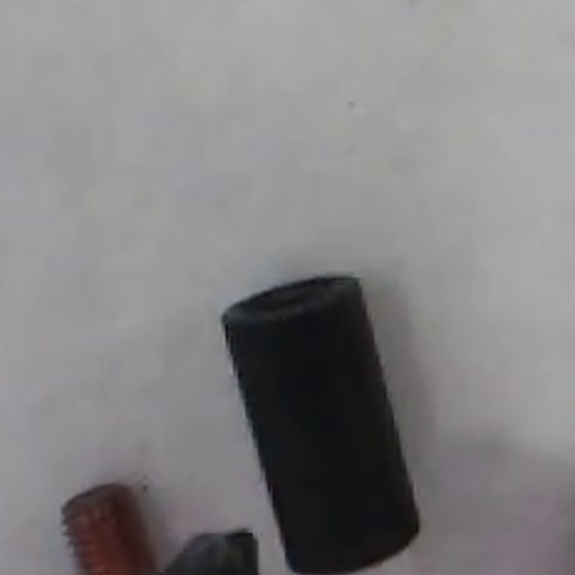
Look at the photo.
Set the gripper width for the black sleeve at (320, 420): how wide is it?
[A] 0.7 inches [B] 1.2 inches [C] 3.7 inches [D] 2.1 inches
[A]
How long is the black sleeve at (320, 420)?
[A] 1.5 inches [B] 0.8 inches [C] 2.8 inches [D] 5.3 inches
[A]
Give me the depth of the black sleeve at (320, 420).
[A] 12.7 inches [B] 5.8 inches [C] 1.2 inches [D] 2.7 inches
[B]
